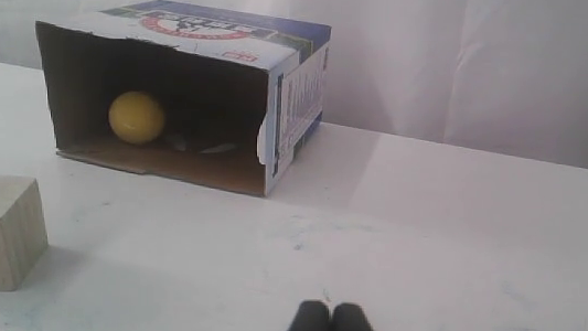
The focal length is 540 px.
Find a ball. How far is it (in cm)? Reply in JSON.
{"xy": [137, 117], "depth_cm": 61.9}
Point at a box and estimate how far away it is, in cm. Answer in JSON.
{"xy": [294, 97], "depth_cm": 58.1}
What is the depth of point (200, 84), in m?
0.73
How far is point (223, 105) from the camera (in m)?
0.74
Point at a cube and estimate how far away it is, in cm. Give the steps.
Position in the image: (7, 232)
Endpoints: (13, 175), (13, 289)
Size in pixels = 289 - 175 = 114 px
True size: about 8.4 cm
Depth = focal length * true size / size in pixels = 540 * 8.4 / 114 = 39.8 cm
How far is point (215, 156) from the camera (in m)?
0.63
